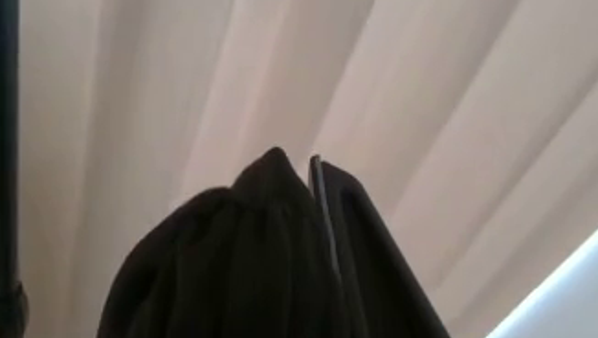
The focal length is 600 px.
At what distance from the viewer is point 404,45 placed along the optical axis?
70.4 centimetres

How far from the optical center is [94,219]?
2.704 feet

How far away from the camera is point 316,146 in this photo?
77.6 cm

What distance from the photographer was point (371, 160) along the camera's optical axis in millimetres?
826

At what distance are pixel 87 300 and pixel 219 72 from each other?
49.2cm

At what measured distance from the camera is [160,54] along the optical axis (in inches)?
25.02

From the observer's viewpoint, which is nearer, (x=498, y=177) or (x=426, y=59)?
(x=426, y=59)

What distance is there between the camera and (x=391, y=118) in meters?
0.78

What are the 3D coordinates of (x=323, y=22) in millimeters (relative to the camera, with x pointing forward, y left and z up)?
(657, -26, 158)

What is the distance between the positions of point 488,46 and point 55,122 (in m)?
0.52

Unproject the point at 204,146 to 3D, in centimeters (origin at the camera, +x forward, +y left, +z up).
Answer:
(73.7, 11.8, 2.9)

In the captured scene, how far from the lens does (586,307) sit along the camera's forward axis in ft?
3.65

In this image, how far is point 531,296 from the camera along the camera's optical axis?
4.036 feet

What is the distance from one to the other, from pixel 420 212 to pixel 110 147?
0.48 m

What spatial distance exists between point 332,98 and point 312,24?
0.349 ft

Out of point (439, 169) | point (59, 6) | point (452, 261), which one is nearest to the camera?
point (59, 6)

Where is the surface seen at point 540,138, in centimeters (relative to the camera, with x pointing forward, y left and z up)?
(88.9, -34.8, 4.3)

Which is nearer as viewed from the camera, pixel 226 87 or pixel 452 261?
pixel 226 87

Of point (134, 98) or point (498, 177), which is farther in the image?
point (498, 177)

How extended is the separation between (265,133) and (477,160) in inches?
13.15

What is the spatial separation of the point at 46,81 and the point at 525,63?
57.6 cm

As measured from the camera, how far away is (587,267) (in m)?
1.12

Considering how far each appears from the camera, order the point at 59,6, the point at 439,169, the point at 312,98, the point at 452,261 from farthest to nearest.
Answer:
the point at 452,261 → the point at 439,169 → the point at 312,98 → the point at 59,6
